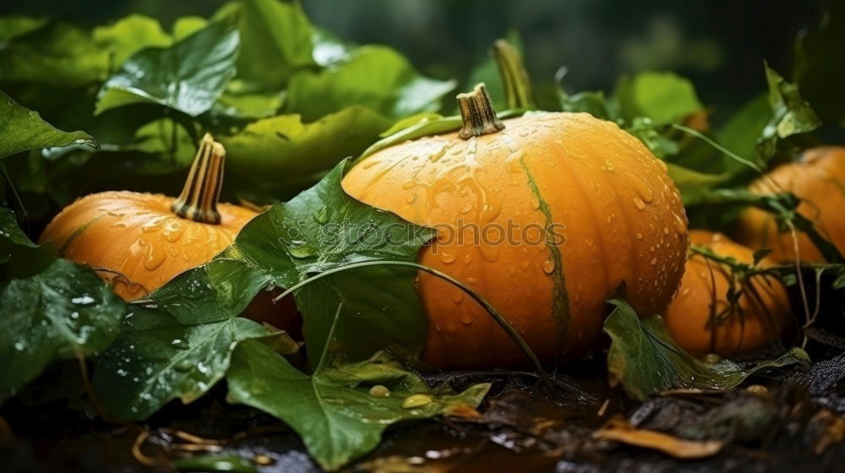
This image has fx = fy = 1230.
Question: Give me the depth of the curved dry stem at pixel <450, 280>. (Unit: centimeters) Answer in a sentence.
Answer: The curved dry stem at pixel <450, 280> is at a depth of 64.7 centimeters.

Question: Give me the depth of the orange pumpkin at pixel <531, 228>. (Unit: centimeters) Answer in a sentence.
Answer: The orange pumpkin at pixel <531, 228> is at a depth of 67.1 centimeters.

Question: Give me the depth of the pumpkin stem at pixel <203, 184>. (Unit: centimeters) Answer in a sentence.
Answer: The pumpkin stem at pixel <203, 184> is at a depth of 76.0 centimeters.

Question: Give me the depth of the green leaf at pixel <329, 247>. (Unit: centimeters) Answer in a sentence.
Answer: The green leaf at pixel <329, 247> is at a depth of 68.0 centimeters.

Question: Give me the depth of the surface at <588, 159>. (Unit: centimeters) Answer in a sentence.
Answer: The surface at <588, 159> is at a depth of 69.7 centimeters.

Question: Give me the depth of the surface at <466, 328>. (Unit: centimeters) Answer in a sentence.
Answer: The surface at <466, 328> is at a depth of 68.3 centimeters.

